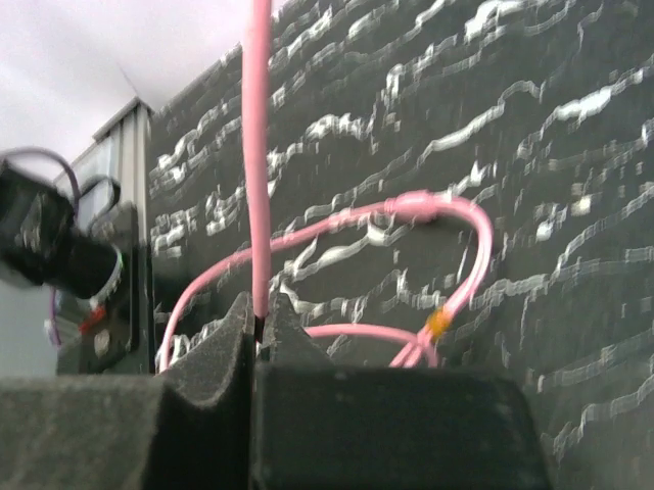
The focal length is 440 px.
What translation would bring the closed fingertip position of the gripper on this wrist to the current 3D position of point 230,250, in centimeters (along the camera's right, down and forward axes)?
(-6.0, -1.4, 21.9)

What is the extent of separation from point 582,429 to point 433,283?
98 millimetres

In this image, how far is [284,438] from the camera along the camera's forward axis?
0.030 m

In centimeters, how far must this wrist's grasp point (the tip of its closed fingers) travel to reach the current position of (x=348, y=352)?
13.0

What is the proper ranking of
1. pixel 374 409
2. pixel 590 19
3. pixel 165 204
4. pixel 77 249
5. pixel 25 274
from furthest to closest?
pixel 165 204 → pixel 77 249 → pixel 25 274 → pixel 590 19 → pixel 374 409

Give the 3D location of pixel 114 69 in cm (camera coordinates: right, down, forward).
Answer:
(-29.6, -24.4, 59.2)

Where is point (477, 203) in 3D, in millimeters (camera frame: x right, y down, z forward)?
(89, -24, 272)

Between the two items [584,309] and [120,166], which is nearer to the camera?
[584,309]

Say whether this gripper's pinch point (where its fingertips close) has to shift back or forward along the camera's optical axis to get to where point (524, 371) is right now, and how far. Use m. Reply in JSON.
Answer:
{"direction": "forward", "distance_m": 0.067}

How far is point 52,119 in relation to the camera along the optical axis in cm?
61.2

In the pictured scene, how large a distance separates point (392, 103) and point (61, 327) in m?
0.398

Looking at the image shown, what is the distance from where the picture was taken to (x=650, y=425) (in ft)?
0.605

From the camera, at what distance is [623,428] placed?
0.616 ft

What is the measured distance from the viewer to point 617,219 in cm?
22.9

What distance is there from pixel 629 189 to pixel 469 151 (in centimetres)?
9.0

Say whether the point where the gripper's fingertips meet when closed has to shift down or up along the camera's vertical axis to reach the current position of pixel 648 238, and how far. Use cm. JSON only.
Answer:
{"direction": "up", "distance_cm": 2.2}

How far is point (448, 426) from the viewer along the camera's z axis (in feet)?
0.104

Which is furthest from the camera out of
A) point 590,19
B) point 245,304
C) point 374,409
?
point 590,19

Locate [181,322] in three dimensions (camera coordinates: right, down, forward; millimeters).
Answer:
(-120, 63, 353)

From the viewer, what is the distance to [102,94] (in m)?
0.610

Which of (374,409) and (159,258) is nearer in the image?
(374,409)

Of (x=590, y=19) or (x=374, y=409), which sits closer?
(x=374, y=409)

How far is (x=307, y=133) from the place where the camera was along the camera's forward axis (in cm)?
39.2

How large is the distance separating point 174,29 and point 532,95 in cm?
48.2

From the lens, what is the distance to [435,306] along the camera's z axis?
25.2cm

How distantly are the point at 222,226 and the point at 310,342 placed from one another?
30.6 cm

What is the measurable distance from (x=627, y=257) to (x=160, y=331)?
32.0 cm
